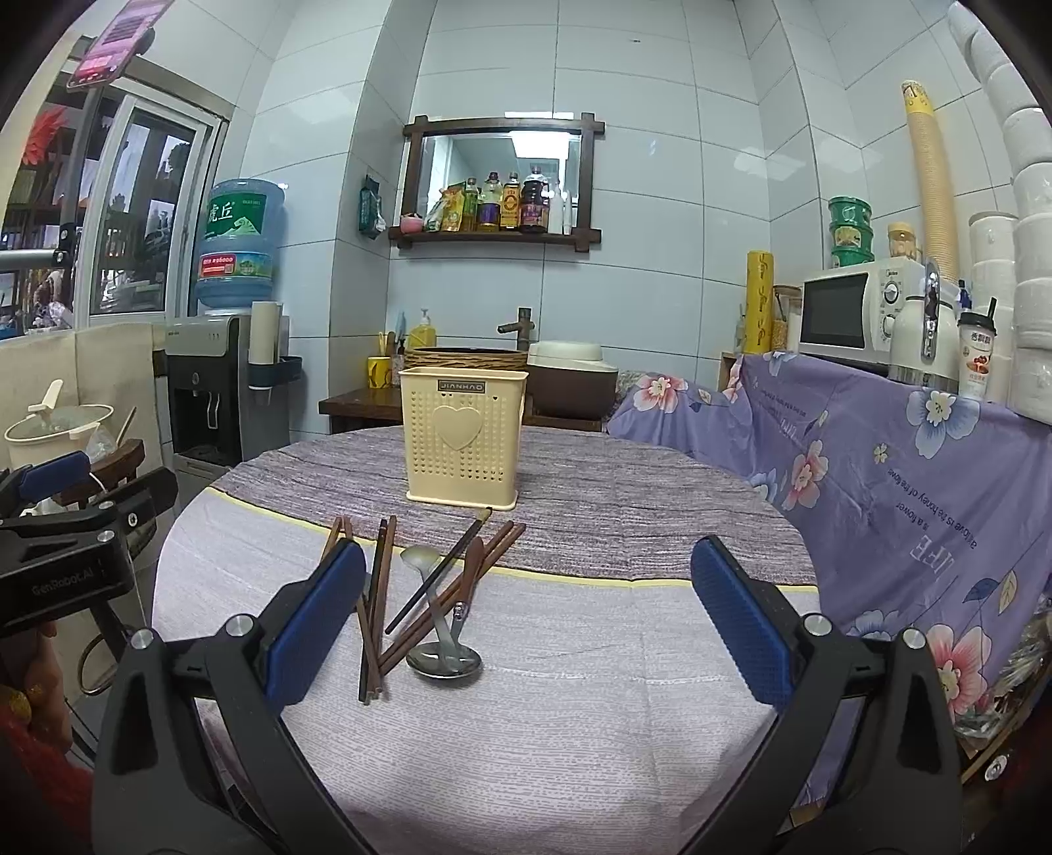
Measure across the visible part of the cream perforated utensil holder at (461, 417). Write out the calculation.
True span ≈ 13.3 cm
Edges: (404, 434), (519, 441)
Span in pixels = √((519 - 404)² + (441 - 434)²) = 115 px
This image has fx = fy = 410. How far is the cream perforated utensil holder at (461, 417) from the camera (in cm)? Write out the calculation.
Distance = focal length · true span / span in pixels = 410 · 13.3 / 115 = 47.4 cm
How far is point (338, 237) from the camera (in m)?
1.02
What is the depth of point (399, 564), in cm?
33.3
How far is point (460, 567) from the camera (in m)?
0.34
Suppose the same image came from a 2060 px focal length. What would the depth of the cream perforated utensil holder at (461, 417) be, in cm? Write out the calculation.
Distance = focal length · true span / span in pixels = 2060 · 13.3 / 115 = 238.2 cm
